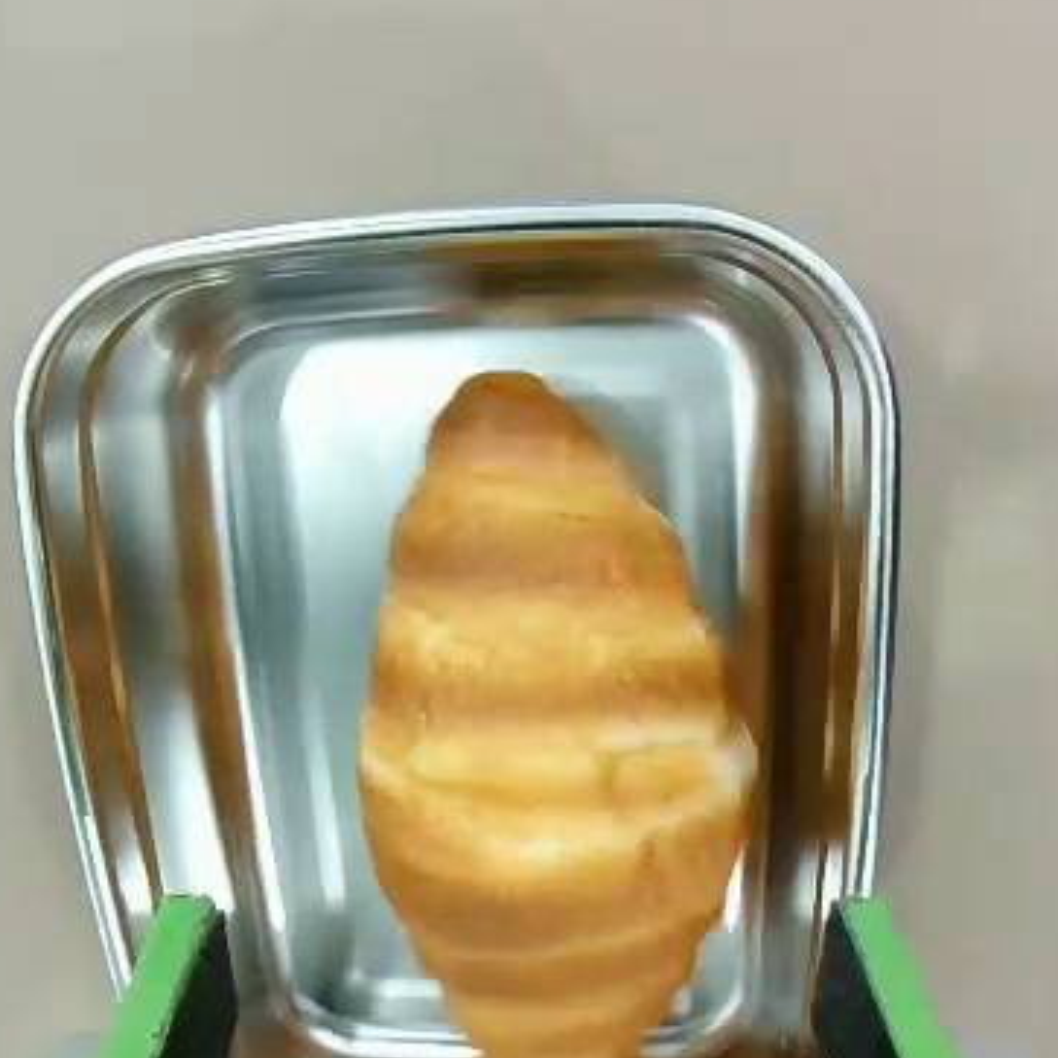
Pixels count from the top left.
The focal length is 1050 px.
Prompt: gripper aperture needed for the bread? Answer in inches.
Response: 2.5

